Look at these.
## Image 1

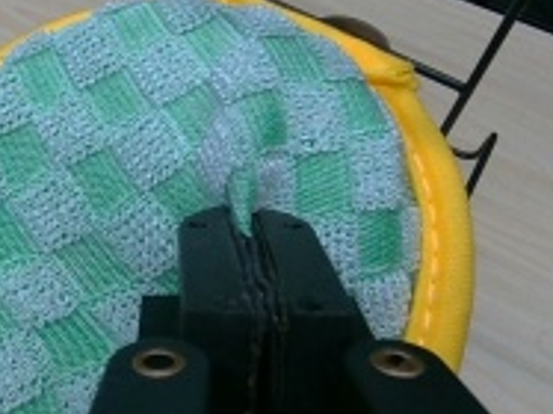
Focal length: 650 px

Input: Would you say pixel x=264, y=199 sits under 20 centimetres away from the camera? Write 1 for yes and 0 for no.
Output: 1
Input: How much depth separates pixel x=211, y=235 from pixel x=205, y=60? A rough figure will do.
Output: 4 centimetres, approximately.
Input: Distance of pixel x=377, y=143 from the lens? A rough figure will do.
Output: Somewhere near 13 centimetres.
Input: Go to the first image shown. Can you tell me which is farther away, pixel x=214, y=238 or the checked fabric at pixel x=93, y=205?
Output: The checked fabric at pixel x=93, y=205 is more distant.
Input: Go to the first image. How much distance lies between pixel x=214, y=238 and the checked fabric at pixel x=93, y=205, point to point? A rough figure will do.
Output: I'd say 4 centimetres.
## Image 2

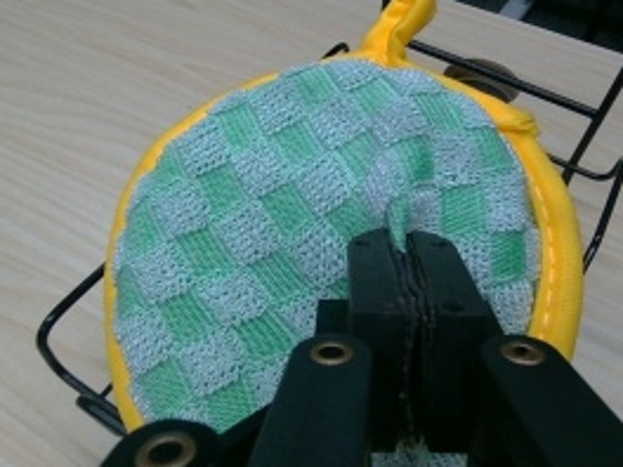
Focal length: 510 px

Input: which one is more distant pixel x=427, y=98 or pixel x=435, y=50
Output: Pixel x=435, y=50, I'd say.
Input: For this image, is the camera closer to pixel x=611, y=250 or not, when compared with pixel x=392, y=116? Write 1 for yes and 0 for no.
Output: 0
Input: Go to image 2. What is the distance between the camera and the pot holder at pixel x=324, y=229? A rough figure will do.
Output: About 12 centimetres from the camera.
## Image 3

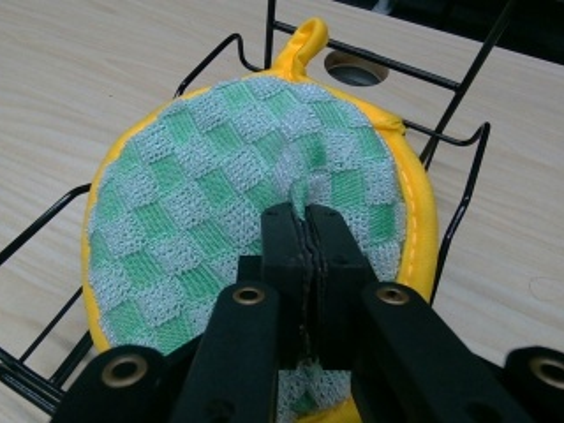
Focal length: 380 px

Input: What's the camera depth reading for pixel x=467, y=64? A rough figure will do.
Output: That's 31 centimetres.
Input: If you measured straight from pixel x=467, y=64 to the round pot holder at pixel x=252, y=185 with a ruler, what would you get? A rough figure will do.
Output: Roughly 27 centimetres.
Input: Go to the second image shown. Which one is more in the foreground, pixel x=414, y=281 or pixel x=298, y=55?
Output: pixel x=414, y=281
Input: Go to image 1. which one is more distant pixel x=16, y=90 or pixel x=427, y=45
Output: Pixel x=427, y=45 is further away.
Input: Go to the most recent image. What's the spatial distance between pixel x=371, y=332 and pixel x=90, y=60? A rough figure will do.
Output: The distance is about 30 centimetres.
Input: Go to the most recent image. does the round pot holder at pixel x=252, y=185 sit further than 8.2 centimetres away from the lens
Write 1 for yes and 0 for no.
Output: 1
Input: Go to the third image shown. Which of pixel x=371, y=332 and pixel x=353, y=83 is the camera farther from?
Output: Pixel x=353, y=83, it's more distant.
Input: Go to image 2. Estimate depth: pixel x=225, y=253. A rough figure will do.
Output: I'd say 13 centimetres.
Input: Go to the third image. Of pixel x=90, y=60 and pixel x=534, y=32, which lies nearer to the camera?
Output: The closer one is pixel x=90, y=60.
